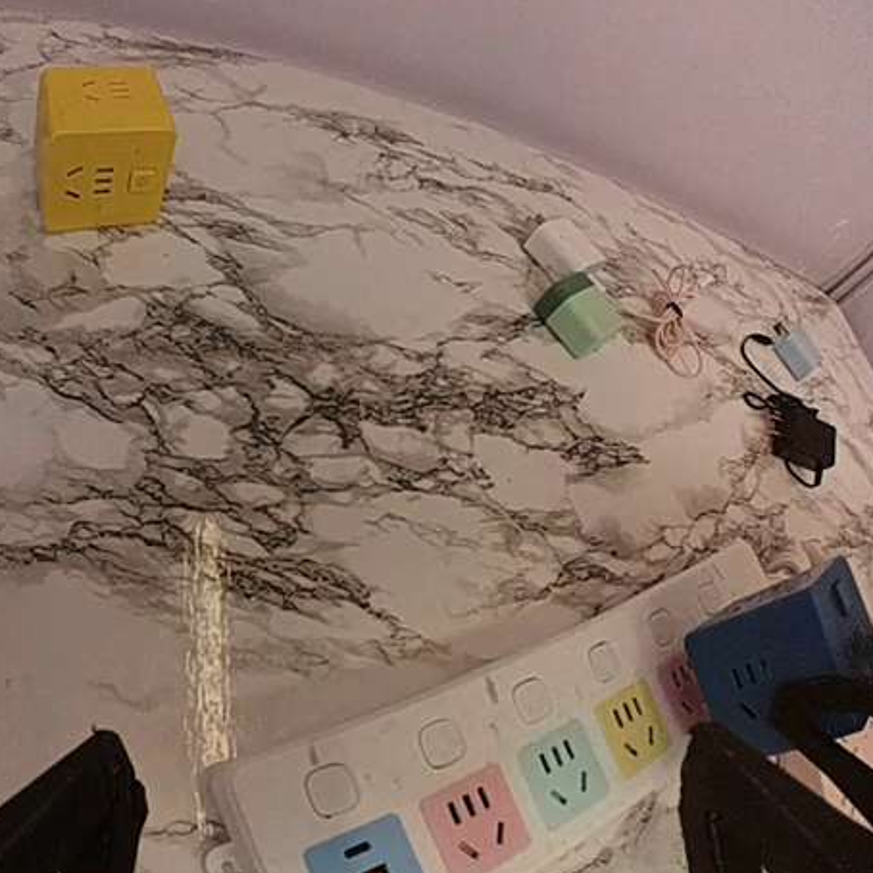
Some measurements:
The blue cube plug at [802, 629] is not as close as the white power strip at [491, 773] to which side edge of the photo, right or left?
=> left
If you slide a card upward over the picture from the bottom, which of the white power strip or the blue cube plug disappears sooner?
=> the white power strip
Would shifting the white power strip a little to the right in the picture bring it closer to the blue cube plug there?
=> yes
